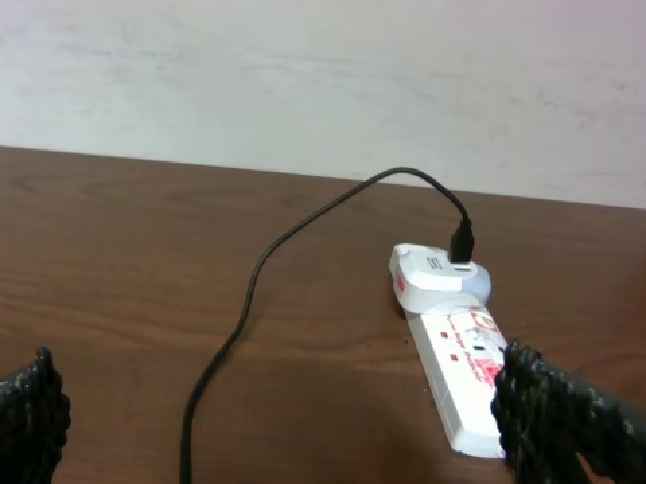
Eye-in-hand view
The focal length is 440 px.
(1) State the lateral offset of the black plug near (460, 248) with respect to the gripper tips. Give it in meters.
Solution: 0.146 meters to the right.
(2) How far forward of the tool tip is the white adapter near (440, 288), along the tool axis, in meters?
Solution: 0.216 meters.
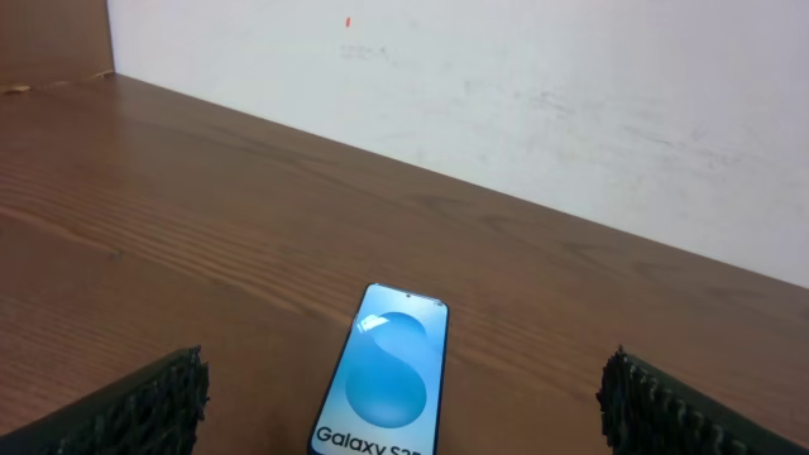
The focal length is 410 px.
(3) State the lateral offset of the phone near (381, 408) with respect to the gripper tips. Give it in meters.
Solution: 0.016 meters to the left.
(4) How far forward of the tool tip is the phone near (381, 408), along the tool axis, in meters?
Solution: 0.114 meters.
